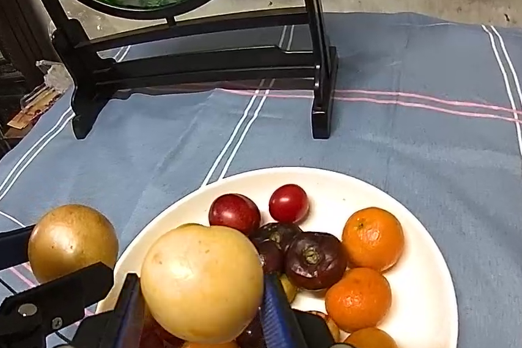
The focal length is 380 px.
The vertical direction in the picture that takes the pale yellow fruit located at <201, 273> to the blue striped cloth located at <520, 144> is up.
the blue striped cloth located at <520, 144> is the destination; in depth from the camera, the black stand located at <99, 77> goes closer
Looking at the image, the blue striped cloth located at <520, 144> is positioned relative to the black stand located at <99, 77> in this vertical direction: down.
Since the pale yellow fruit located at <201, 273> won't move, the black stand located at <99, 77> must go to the right in the image to meet it.
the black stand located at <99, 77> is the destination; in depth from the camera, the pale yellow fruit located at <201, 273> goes farther
